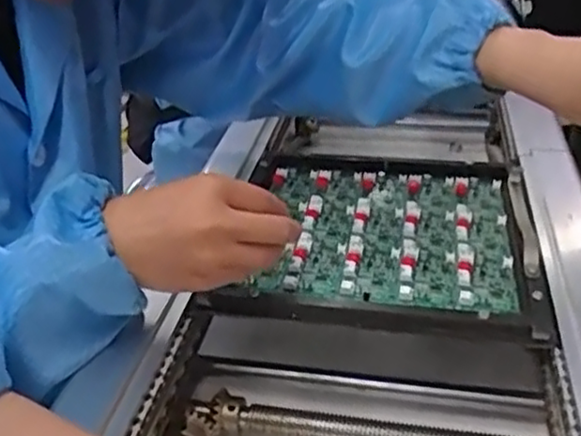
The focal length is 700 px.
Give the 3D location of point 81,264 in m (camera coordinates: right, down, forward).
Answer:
(-0.107, 0.024, 0.352)

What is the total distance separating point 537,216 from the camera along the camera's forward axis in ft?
1.570

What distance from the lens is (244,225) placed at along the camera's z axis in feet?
1.285

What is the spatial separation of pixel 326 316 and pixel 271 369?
0.083 meters

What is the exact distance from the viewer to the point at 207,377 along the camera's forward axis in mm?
503

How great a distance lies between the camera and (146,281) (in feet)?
1.294

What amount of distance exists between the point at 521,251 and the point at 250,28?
24.0 cm

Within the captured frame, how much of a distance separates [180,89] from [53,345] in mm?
269

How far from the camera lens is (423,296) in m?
0.448

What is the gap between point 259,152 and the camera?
0.598 m

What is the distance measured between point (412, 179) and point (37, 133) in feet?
0.921

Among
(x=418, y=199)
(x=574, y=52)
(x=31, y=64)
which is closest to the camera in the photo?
(x=574, y=52)

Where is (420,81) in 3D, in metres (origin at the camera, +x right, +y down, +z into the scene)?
(0.079, -0.083, 0.427)

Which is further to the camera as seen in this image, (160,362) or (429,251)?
(429,251)

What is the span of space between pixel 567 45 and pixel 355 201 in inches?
7.92

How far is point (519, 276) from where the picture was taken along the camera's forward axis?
45.0cm

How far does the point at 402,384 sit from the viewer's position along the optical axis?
47.7 cm

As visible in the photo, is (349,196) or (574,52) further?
(349,196)

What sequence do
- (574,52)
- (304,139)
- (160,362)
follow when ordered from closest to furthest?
(574,52) → (160,362) → (304,139)

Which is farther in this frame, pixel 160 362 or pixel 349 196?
pixel 349 196

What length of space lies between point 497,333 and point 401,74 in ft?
0.555

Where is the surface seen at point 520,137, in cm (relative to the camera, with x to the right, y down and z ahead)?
(18.8, -6.6, 57.4)

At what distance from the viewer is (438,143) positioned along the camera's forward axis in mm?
785
